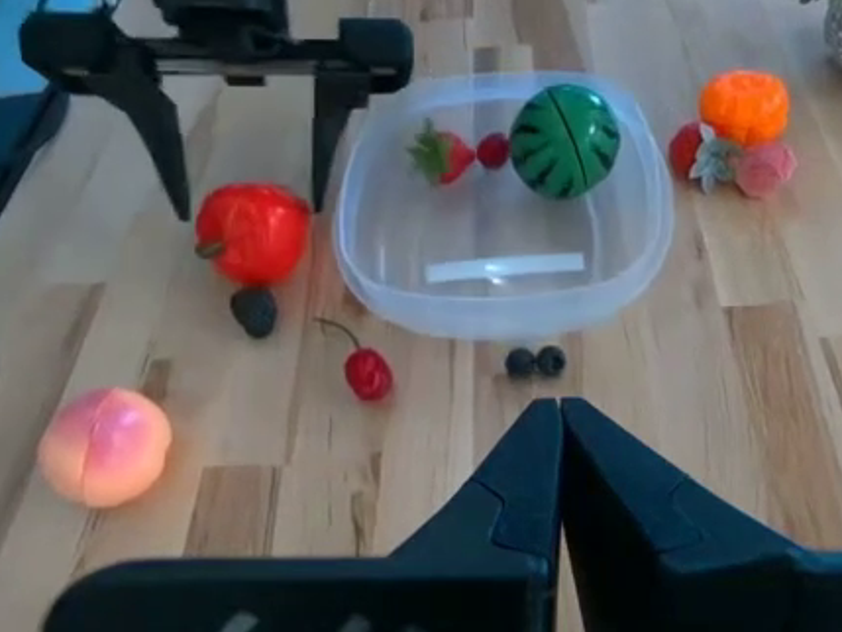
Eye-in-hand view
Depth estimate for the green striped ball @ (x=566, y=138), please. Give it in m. 0.336 meters.
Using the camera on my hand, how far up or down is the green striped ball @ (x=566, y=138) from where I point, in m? 0.026 meters up.
